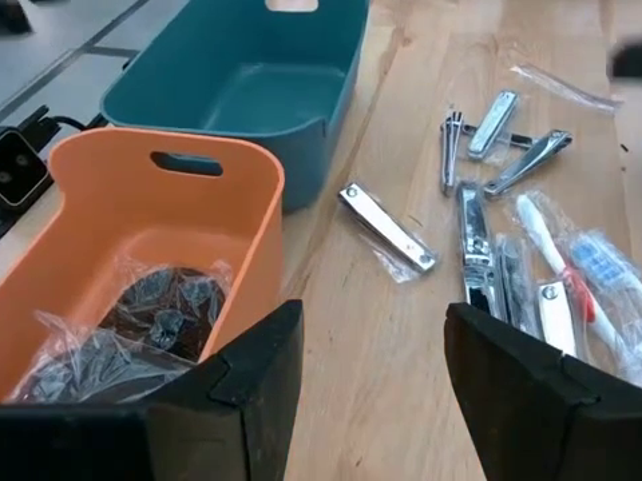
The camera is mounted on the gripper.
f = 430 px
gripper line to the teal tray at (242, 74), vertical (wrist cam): 6.2 cm up
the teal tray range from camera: 40.4 cm
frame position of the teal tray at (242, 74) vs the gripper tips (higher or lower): higher
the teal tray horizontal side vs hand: left
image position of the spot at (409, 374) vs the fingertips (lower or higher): lower
